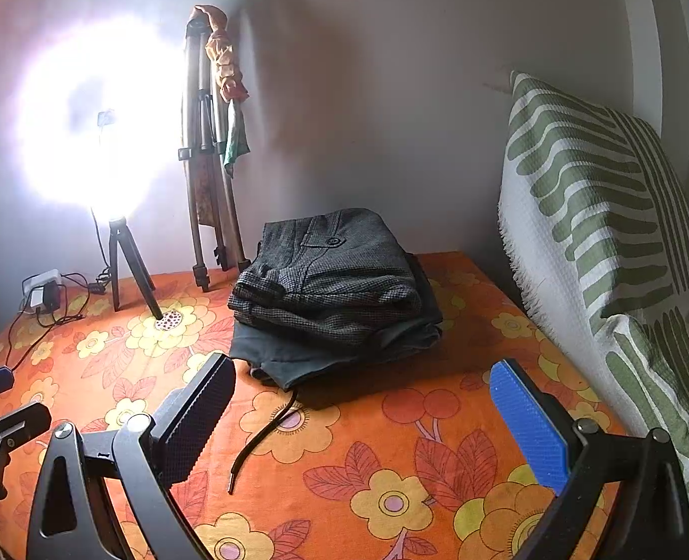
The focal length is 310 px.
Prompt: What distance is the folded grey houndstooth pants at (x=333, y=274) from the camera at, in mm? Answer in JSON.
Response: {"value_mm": 352}

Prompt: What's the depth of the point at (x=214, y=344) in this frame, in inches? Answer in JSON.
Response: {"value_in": 15.8}

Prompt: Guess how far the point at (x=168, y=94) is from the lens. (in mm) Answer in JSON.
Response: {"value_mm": 410}

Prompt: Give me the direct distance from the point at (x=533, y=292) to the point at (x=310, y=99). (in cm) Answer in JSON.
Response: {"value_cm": 51.1}

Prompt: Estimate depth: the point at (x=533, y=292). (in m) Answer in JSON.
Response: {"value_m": 0.457}

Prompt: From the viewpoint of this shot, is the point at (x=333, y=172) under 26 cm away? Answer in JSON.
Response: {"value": false}

